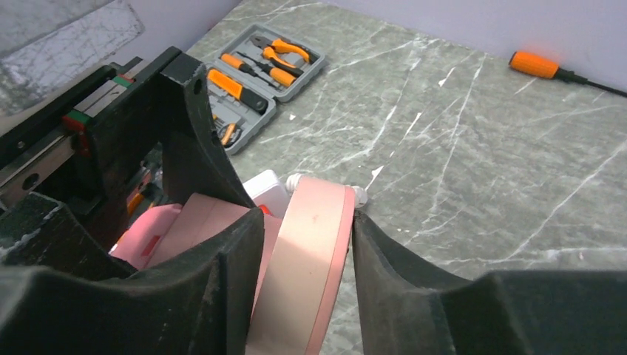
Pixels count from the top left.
The orange screwdriver located at <536, 65> is how far from the open tool case located at <259, 70>? Answer in a sentence.
distance from the open tool case located at <259, 70> to the orange screwdriver located at <536, 65> is roughly 45.4 cm
Pixel <129, 127> is how far from pixel <418, 52>? Tell me briefly.
distance from pixel <418, 52> to pixel <129, 127> is roughly 53.6 cm
Pixel <39, 217> is how far from pixel <17, 167>? Tell me briefly.
distance from pixel <17, 167> to pixel <39, 217> is roughly 2.2 cm
Pixel <362, 135> is how far from pixel <99, 237>? Tell me briefly.
distance from pixel <99, 237> to pixel <362, 135> is roughly 40.0 cm
I'm trying to figure out if pixel <99, 237> or the open tool case located at <259, 70> is closer to the camera. Which? Answer in a sentence.
Between pixel <99, 237> and the open tool case located at <259, 70>, the lens is nearest to pixel <99, 237>.
Distance from camera: which is greater, the orange screwdriver located at <536, 65> or pixel <17, 167>? Answer in a sentence.
Of the two, the orange screwdriver located at <536, 65> and pixel <17, 167>, the farther is the orange screwdriver located at <536, 65>.
